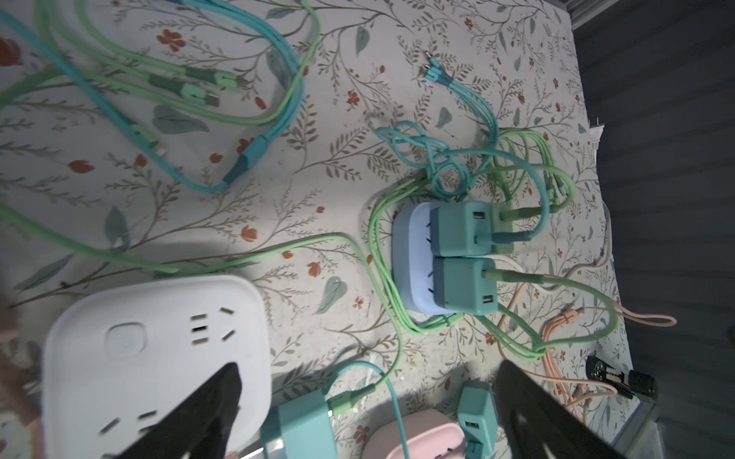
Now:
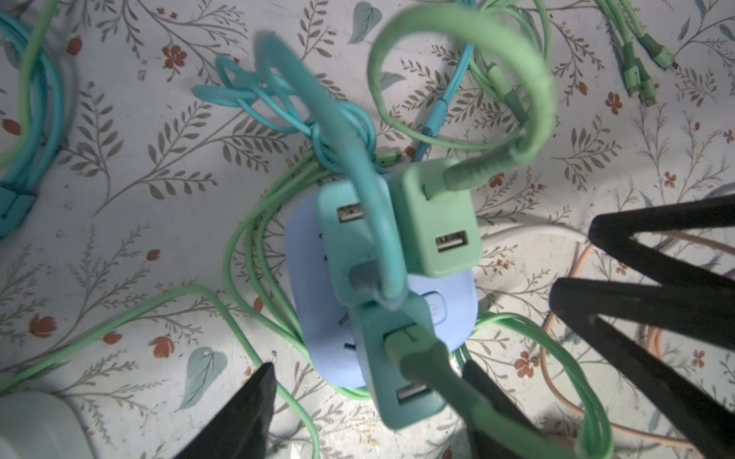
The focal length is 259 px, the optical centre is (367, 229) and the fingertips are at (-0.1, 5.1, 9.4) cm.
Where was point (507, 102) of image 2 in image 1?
[503, 187]
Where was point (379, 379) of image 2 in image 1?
[476, 290]
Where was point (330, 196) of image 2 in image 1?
[471, 205]
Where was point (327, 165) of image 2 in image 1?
[433, 190]
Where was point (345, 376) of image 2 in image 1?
[425, 307]
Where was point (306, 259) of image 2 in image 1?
[417, 236]
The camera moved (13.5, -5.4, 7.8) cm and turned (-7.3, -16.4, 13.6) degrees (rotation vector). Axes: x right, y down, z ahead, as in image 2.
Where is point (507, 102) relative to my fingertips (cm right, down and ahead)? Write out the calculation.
In image 1: (503, 187)
Lens distortion: small
With the camera's turn undone = (503, 187) rotated by (7.3, 16.4, -13.6) degrees = (603, 88)
Shift in x = 603 - 507 = 96 px
Pixels from centre = 603 - 367 = 236 px
Depth = (focal length * move right - pixels from centre * move ahead) / shift = (259 * 13.5 - 236 * 7.8) / 96 = (3496.5 - 1840.8) / 96 = 1655.7 / 96 = 17.2 cm
Right of the camera ~ 9.3 cm
Down from the camera ~ -7.9 cm
From the fingertips = (right, down, depth) - fingertips = (9.3, -7.9, 17.2) - (-0.1, 5.1, 9.4) = (9.4, -13.0, 7.8) cm
Would the fingertips close on that exact spot? no
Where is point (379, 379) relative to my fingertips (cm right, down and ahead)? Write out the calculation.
In image 1: (476, 290)
Lens distortion: small
With the camera's turn undone = (476, 290) rotated by (7.3, 16.4, -13.6) degrees = (585, 223)
Shift in x = 585 - 379 = 206 px
Pixels from centre = 585 - 367 = 218 px
Depth = (focal length * move right - pixels from centre * move ahead) / shift = (259 * 13.5 - 218 * 7.8) / 206 = (3496.5 - 1700.4) / 206 = 1796.1 / 206 = 8.7 cm
Right of the camera ~ 0.4 cm
Down from the camera ~ 4.7 cm
From the fingertips = (right, down, depth) - fingertips = (0.4, 4.7, 8.7) - (-0.1, 5.1, 9.4) = (0.5, -0.4, -0.7) cm
Would the fingertips close on that exact spot? yes
